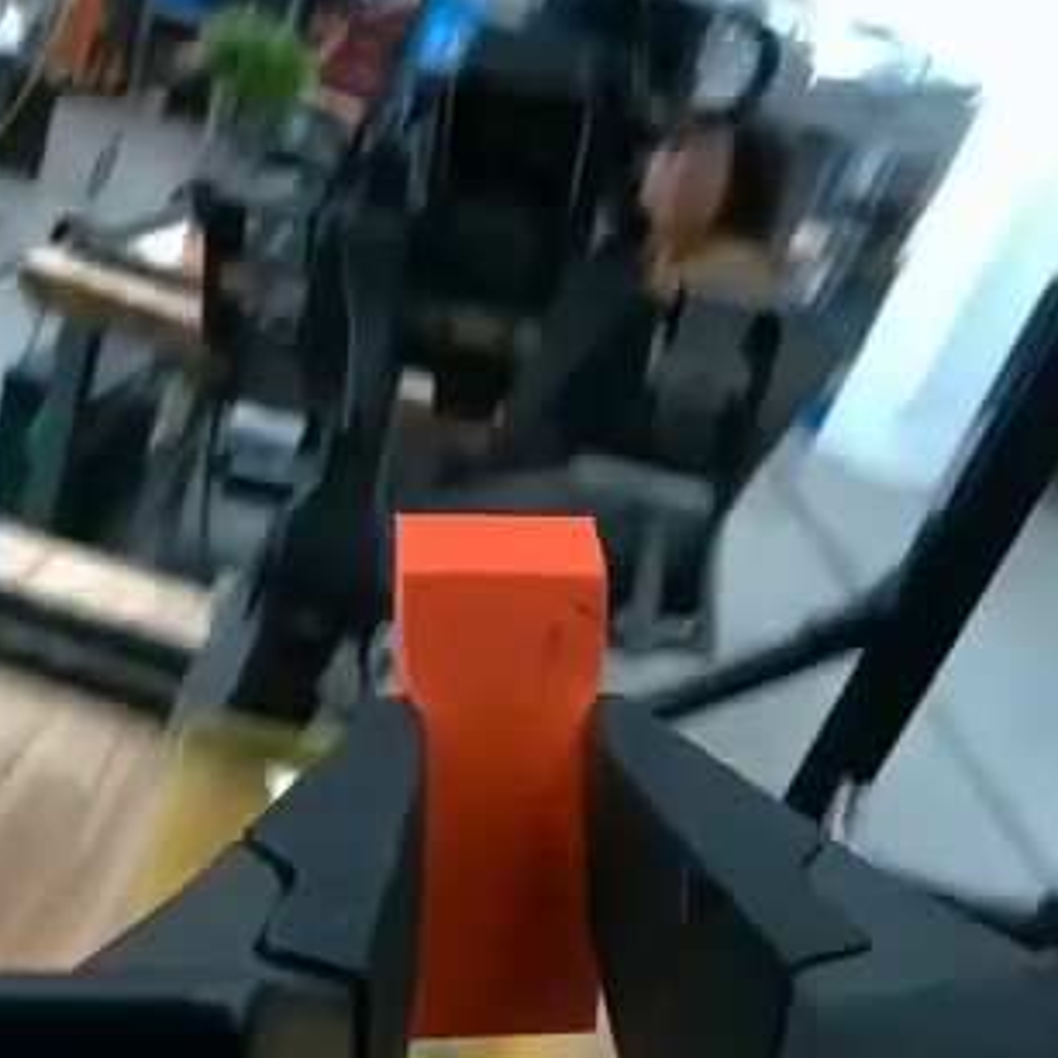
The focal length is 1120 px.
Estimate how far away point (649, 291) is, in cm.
33.0
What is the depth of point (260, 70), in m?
2.17
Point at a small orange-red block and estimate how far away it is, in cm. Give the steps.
Position in the image: (497, 670)
Opposite edges: (490, 1037), (503, 517)
Apparent size = √((503 − 490)² + (1037 − 517)²) = 520 px
Actual size ≈ 4.9 cm
Distance = focal length × actual size / apparent size = 1120 × 4.9 / 520 = 10.6 cm
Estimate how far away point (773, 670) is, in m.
0.70
